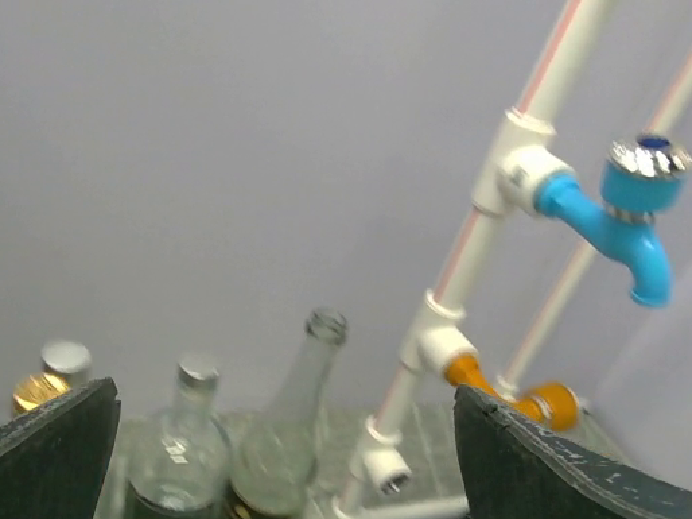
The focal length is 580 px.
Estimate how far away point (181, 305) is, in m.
0.648
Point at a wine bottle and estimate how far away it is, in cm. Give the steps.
Pixel: (275, 454)
Edges: (248, 430), (316, 447)
Span in pixels = √((316 - 248)² + (447 - 430)²) = 70 px
Physical span ≈ 6.2 cm
Distance = focal length · physical span / span in pixels = 580 · 6.2 / 70 = 51.4 cm
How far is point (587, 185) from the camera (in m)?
0.717
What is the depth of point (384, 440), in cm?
54.2
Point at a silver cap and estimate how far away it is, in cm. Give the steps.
Pixel: (648, 155)
Edges: (609, 156), (689, 156)
Span in pixels = 689 - 609 = 80 px
Physical span ≈ 3.8 cm
Distance = focal length · physical span / span in pixels = 580 · 3.8 / 80 = 27.6 cm
